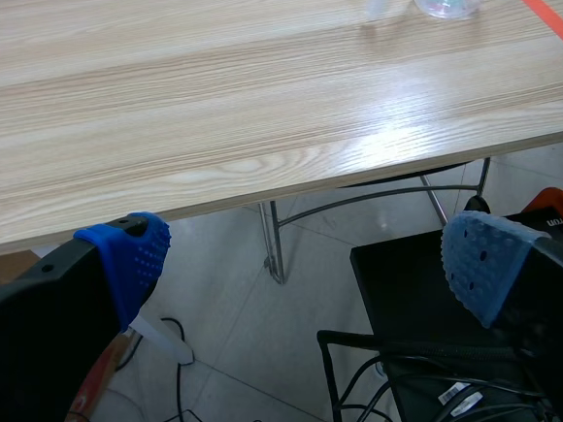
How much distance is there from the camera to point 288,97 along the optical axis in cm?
36.9

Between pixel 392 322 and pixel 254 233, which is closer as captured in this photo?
pixel 392 322

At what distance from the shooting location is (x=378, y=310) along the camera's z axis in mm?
495

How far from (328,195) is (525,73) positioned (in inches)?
32.37

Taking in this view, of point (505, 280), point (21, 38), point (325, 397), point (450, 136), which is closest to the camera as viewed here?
point (505, 280)

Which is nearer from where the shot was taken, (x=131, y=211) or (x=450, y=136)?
(x=131, y=211)

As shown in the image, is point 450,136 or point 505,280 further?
point 450,136

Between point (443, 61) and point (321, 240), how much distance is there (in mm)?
763

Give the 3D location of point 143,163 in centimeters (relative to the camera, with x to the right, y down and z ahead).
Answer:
(-12.2, -4.2, 33.5)

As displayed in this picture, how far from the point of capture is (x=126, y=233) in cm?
9.8

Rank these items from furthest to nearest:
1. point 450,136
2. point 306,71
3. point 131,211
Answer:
point 306,71 → point 450,136 → point 131,211

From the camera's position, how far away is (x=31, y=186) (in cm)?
32.7

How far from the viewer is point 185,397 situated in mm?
915

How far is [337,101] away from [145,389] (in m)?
0.879

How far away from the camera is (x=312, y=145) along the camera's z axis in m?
0.336

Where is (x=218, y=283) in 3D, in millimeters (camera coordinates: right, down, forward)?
(-174, 203, 1059)

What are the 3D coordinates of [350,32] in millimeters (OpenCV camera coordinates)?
(76, -196, 418)

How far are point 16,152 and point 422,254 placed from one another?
19.10 inches

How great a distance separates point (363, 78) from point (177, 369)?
0.852 metres

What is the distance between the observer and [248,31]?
0.431m

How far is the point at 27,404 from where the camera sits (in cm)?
6.8

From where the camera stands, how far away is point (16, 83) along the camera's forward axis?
40.4cm

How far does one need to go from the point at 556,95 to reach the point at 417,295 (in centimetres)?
27.0
